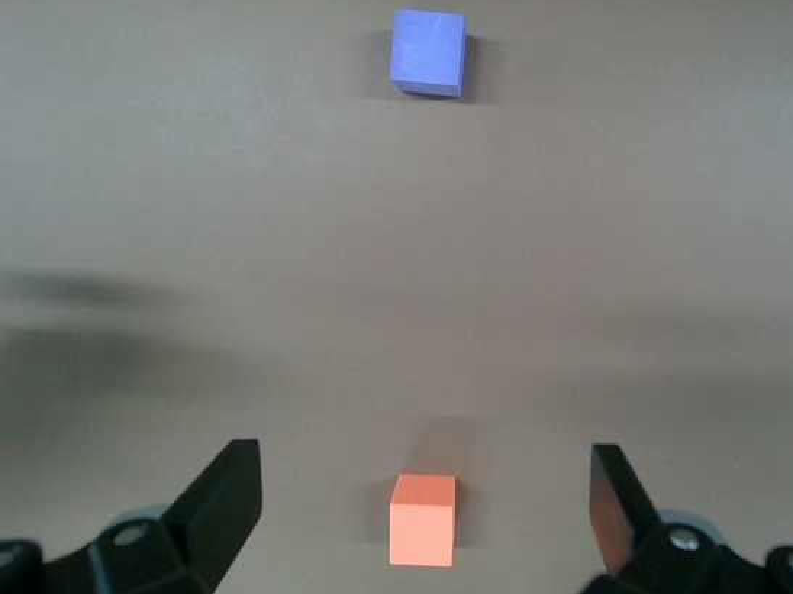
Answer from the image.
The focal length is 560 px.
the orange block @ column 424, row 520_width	0.064 m.
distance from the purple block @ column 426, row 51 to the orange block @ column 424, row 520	0.434 m.
